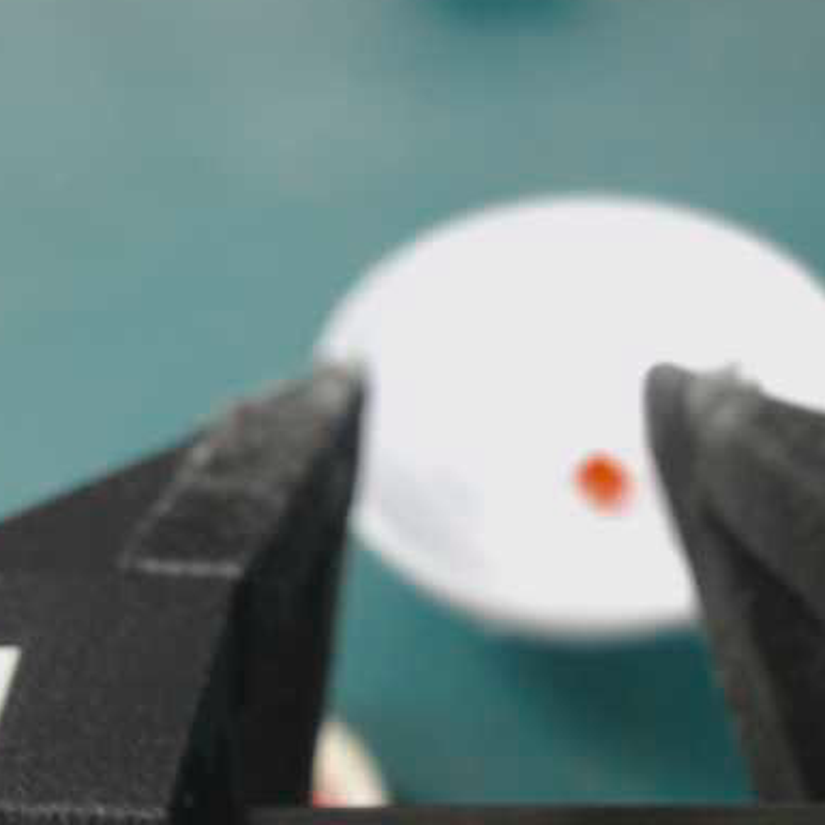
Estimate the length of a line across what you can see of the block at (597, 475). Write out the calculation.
Physical span ≈ 1.6 cm
Opposite edges: (582, 460), (622, 500)
Span in pixels = √((622 - 582)² + (500 - 460)²) = 57 px
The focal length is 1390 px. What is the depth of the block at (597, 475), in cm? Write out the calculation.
Depth = focal length · physical span / span in pixels = 1390 · 1.6 / 57 = 39.0 cm
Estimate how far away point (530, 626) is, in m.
0.35
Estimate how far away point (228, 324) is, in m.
0.51
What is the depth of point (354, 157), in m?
0.57
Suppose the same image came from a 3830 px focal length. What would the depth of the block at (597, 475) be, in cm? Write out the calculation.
Depth = focal length · physical span / span in pixels = 3830 · 1.6 / 57 = 107.5 cm
